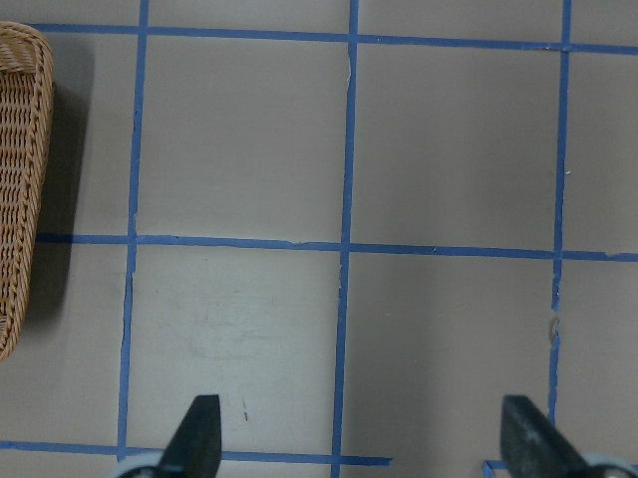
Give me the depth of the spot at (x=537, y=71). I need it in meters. About 0.529 m.
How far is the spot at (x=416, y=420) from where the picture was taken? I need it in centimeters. About 51.9 cm.
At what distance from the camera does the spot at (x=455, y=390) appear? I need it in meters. About 0.520 m.
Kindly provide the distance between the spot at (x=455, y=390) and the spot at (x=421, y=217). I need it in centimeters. About 19.9 cm.
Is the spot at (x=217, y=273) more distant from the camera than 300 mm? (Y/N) Y.
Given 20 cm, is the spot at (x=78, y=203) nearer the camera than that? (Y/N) N.
